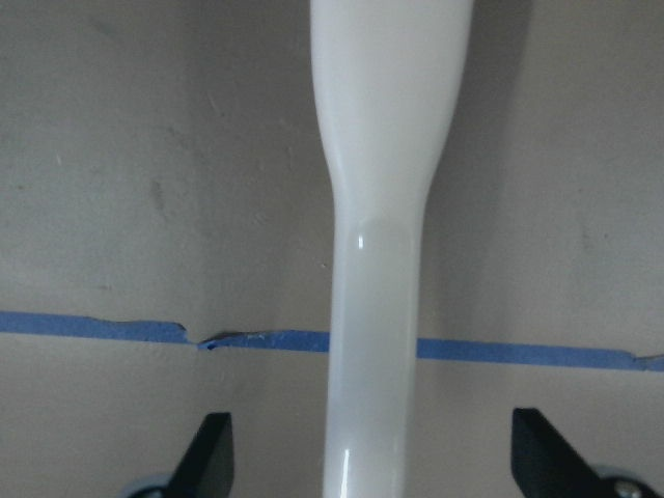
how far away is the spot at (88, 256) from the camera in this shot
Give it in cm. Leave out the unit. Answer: 18.7
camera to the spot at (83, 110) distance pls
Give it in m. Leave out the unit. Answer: 0.167
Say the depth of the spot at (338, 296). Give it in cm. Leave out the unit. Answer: 13.4
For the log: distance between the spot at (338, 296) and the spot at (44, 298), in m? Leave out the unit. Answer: 0.131
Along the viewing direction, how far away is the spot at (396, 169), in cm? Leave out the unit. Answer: 12.8
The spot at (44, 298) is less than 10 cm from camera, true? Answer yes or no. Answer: no
